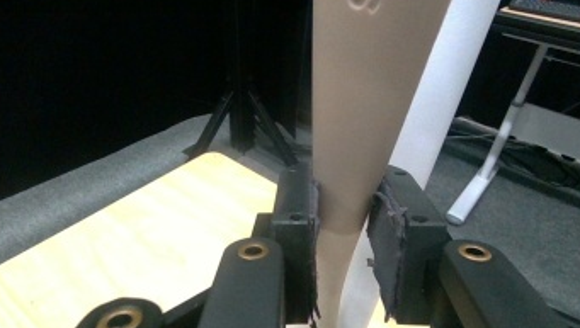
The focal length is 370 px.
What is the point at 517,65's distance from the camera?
170.3cm

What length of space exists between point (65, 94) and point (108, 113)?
0.456 ft

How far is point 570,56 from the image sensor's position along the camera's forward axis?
1.38 metres

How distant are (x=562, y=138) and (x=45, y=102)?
1734 millimetres

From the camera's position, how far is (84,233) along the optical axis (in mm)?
496

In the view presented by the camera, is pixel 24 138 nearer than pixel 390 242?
No

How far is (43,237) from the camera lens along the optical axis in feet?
4.30

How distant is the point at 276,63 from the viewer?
1.56 meters

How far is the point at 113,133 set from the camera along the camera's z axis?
1212 millimetres

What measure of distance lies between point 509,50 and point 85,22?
1.72m

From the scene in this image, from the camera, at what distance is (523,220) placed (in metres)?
1.43

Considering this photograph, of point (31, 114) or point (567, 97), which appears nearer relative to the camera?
point (31, 114)

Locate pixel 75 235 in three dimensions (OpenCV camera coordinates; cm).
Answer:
(-28.2, 9.4, 49.3)

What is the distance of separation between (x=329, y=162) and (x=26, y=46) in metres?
1.11

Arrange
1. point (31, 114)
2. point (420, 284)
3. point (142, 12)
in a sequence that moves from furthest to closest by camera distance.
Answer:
1. point (142, 12)
2. point (31, 114)
3. point (420, 284)

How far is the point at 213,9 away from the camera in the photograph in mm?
1350

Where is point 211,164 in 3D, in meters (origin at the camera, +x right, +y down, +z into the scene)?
(-0.132, 0.000, 0.636)

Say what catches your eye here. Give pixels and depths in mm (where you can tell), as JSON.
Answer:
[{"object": "utensil stand", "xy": [446, 84]}, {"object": "slotted spatula", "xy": [363, 109], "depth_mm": 73}]
